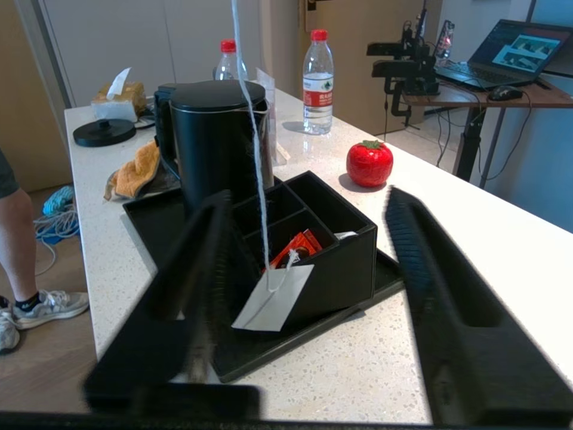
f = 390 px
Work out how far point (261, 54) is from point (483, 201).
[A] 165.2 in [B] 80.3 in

[B]

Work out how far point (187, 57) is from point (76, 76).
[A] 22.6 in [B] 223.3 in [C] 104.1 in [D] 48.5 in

[A]

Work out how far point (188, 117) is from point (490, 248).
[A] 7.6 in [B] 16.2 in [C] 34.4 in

[B]

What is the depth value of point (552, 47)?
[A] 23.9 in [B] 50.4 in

[B]

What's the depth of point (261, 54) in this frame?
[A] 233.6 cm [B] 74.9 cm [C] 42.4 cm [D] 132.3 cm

[A]

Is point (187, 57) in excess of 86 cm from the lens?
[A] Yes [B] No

[A]

